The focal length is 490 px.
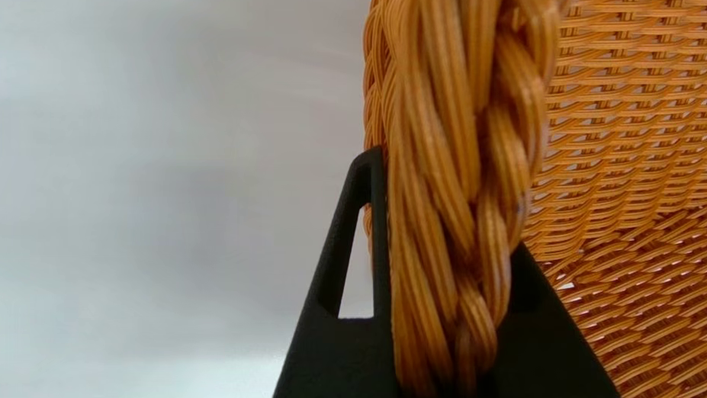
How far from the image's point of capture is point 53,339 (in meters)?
0.21

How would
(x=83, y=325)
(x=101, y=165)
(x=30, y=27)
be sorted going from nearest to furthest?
(x=30, y=27) → (x=101, y=165) → (x=83, y=325)

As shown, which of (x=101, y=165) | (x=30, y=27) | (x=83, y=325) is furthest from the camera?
(x=83, y=325)

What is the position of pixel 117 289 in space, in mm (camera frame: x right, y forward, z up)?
(-98, 211, -38)

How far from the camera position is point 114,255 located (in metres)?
0.20

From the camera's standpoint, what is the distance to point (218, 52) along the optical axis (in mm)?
184

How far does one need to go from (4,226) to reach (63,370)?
0.07 m

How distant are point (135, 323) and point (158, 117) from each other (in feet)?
0.31

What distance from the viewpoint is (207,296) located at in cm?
22.5

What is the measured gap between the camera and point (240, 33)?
0.18 m

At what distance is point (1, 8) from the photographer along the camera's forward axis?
0.16m

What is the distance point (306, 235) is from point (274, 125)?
55 mm

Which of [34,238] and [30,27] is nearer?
[30,27]

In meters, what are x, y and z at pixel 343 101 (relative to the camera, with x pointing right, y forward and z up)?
(-0.004, 0.206, 0.041)

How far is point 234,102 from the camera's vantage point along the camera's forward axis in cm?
19.3

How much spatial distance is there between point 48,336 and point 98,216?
5.9cm

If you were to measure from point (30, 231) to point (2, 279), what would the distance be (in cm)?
2.3

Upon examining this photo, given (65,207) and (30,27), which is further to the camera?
(65,207)

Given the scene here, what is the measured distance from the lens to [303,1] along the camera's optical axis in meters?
0.18

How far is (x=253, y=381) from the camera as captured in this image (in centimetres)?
25.4

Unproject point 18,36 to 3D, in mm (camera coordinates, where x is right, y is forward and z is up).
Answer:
(-109, 164, 53)

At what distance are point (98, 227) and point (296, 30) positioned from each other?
10.9 cm

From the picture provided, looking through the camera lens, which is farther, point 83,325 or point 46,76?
point 83,325
